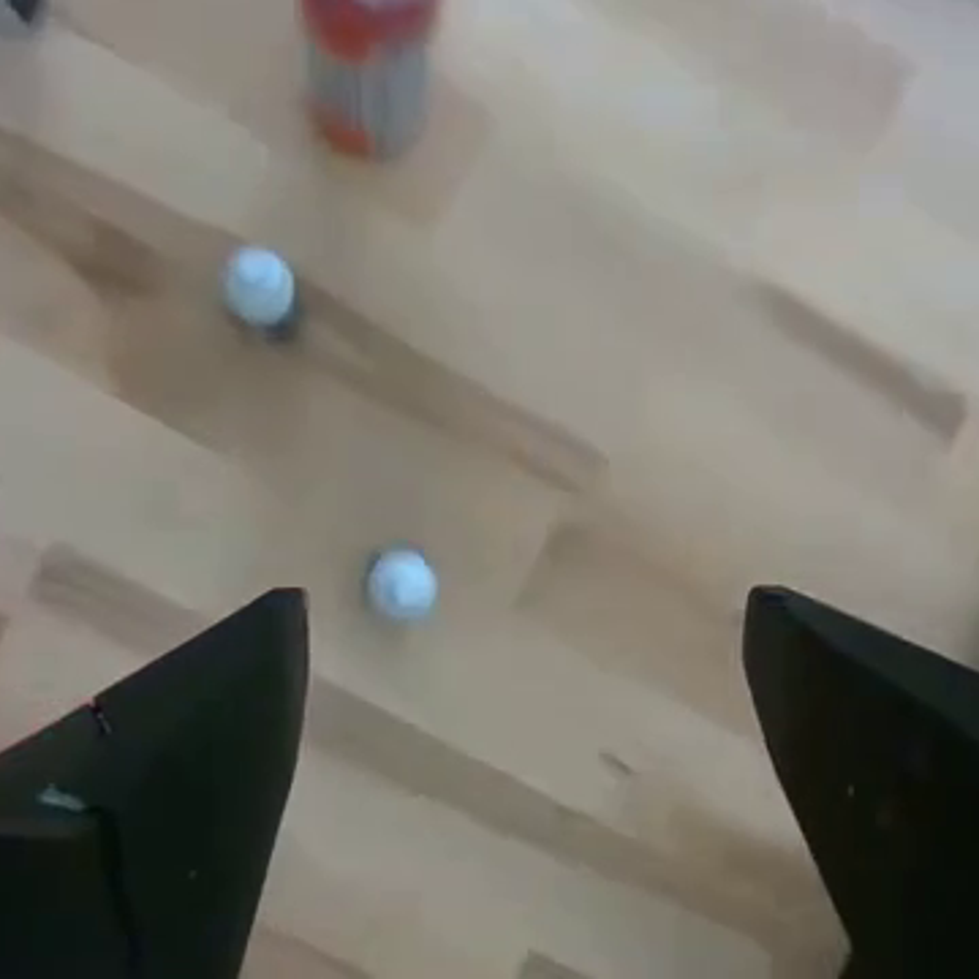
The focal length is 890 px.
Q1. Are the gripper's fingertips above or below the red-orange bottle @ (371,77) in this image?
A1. below

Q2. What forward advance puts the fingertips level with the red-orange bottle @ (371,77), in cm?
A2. 15.0

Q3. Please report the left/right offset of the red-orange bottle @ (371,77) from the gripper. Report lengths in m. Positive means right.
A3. -0.035

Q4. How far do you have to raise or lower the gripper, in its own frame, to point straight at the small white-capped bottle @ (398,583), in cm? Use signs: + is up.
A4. -6.2

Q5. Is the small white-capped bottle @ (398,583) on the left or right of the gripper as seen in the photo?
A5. left

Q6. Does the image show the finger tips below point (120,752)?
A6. no

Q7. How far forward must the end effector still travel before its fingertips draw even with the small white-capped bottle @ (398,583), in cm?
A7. 14.0

